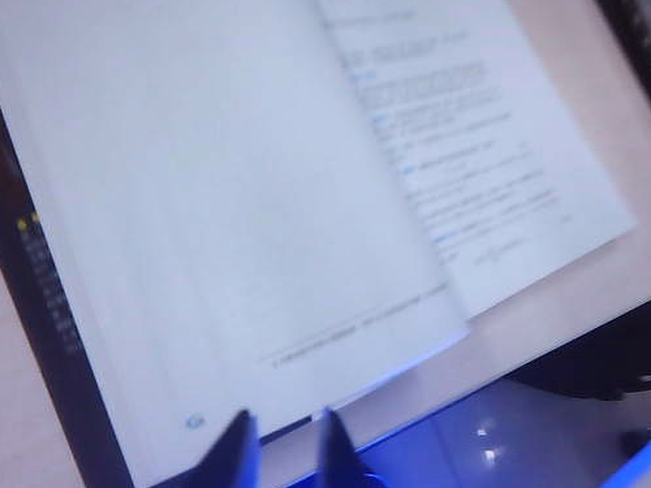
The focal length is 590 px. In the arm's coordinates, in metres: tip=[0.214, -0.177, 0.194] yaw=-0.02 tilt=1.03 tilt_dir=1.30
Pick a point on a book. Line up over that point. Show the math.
Book: at (244, 141)
Going straight down, the gripper lands at: (159, 467)
Offset right in the picture ≈ 0.009 m
Offset up in the picture ≈ 0.119 m
Picture right, in the arm's axes = (cos(yaw), sin(yaw)) = (cos(-0.02), sin(-0.02)) = (1.000, -0.020)
Picture up, in the arm's axes = (-sin(yaw), cos(yaw)) = (0.020, 1.000)
Move = offset right × picture right + offset up × picture up = 0.009 × (1.000, -0.020) + 0.119 × (0.020, 1.000) = (0.011, 0.119) m
Target = tip + move = (0.214, -0.177) + (0.011, 0.119) = (0.225, -0.058) m
Length of the move = √(0.011² + 0.119²) = 0.120 m
Already lined up (within 0.02 m)? 0.120 ≥ 0.02, so no
